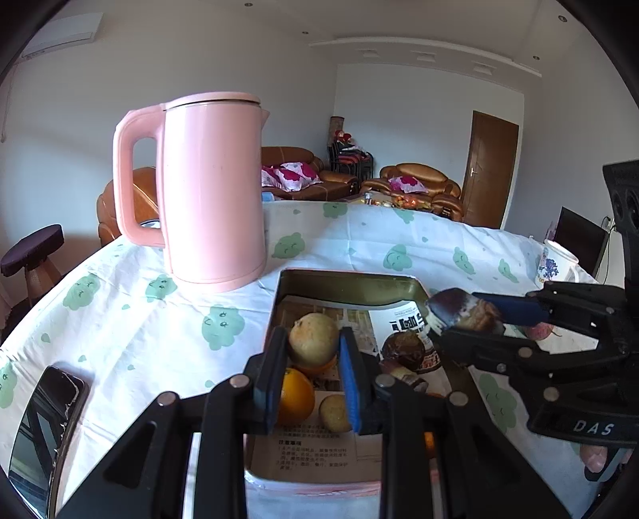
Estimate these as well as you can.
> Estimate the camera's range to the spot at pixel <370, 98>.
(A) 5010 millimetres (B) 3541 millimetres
B
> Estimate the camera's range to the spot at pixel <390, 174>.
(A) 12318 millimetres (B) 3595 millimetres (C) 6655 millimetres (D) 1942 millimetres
B
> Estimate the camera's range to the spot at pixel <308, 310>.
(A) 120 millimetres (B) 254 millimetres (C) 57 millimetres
B
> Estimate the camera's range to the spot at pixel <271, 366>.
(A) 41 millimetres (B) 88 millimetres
B
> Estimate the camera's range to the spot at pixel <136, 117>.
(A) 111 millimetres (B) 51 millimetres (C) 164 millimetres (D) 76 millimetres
C
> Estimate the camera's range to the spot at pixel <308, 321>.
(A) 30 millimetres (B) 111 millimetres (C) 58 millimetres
B
